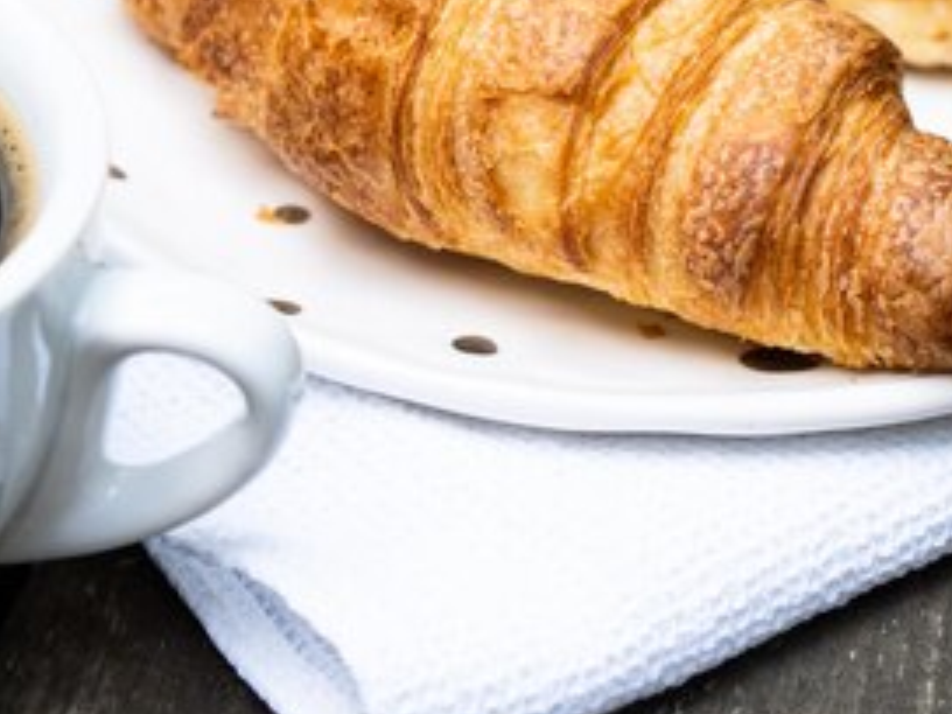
Q: I want to know how far the cup handle @ [166, 481] is from the camera. Reply in plain English.
A: Looks like 56.1 centimeters.
Q: Camera distance of the golden brown croissant @ [540, 54]? Reply in plain English.
A: Close to 61.2 centimeters.
Q: is the cup handle @ [166, 481] over 1.6 centimeters wide
A: yes
